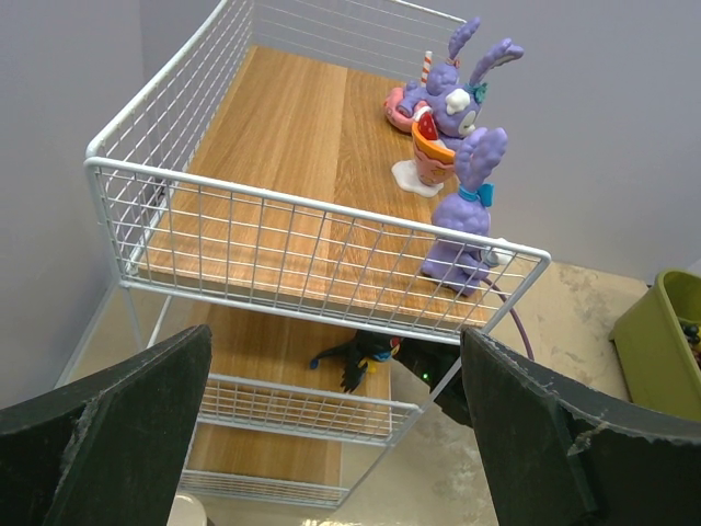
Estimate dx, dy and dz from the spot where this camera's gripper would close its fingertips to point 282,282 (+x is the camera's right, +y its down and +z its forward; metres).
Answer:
(-0.032, -0.016, 0.078)

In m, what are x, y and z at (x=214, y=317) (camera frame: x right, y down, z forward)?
(-0.132, 0.047, 0.393)

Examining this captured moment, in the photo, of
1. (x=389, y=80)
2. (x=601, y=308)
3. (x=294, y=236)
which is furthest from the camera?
(x=601, y=308)

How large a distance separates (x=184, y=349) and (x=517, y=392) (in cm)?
9.1

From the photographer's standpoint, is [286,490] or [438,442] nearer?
[286,490]

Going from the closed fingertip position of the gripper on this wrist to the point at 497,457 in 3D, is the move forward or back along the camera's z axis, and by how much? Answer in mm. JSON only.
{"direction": "back", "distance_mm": 39}

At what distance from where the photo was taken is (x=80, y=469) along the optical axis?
7.6cm

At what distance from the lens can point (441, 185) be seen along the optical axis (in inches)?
12.41

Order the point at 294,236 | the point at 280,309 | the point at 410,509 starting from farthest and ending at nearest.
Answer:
1. the point at 410,509
2. the point at 294,236
3. the point at 280,309

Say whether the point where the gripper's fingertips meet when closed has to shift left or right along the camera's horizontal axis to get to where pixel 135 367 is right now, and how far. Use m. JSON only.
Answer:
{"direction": "left", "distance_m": 0.046}

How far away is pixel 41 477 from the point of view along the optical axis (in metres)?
0.067

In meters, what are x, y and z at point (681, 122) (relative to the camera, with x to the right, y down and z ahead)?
(0.554, -0.247, 0.721)

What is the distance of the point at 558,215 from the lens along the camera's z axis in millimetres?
886

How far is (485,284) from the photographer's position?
0.822ft

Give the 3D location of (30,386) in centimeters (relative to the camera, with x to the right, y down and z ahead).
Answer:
(-39.7, 14.5, 51.2)

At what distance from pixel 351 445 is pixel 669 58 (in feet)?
2.461

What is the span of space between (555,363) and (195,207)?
0.743 m

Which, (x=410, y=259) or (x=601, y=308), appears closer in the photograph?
(x=410, y=259)

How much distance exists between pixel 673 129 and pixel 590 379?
0.464 m

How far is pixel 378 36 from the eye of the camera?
2.090 ft

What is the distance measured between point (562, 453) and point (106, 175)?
0.188 meters

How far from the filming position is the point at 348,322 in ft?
0.764

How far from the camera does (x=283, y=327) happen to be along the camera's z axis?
40.1 cm

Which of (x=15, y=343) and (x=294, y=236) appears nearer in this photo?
(x=294, y=236)

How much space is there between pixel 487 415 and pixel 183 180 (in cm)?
13.5

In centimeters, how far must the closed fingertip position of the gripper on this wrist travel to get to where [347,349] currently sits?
24.4

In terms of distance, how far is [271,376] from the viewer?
14.42 inches
